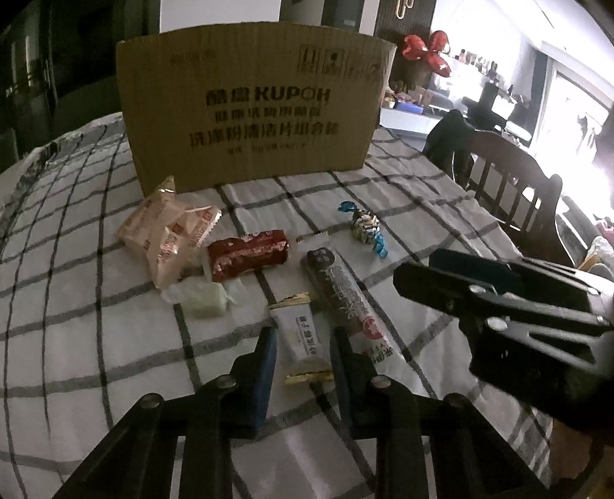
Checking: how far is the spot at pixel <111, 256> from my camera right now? 15.6 cm from the camera.
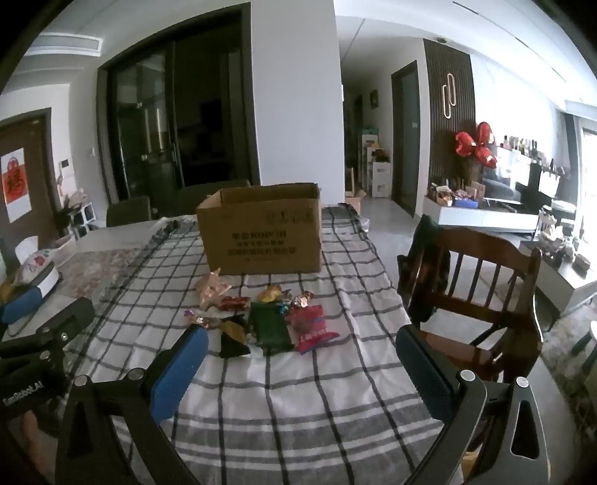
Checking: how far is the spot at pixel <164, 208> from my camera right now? 177.4 cm from the camera.
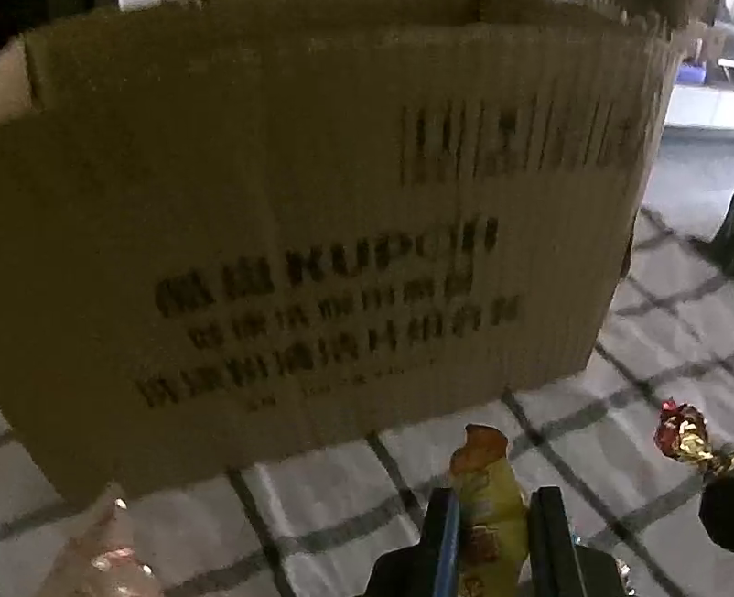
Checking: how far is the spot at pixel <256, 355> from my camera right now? 17.2 cm from the camera.
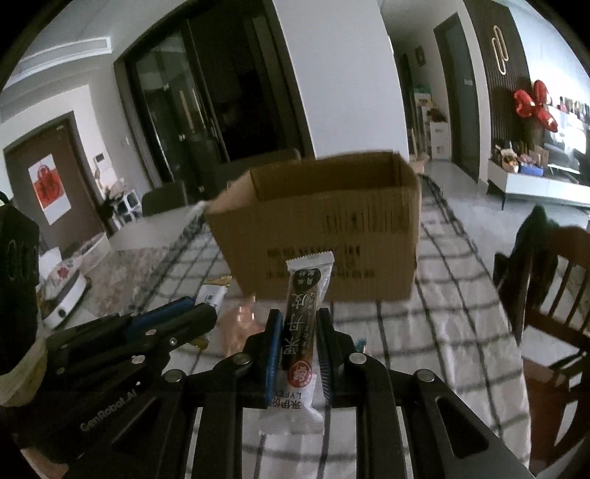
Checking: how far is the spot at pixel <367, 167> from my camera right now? 30.2 cm from the camera.
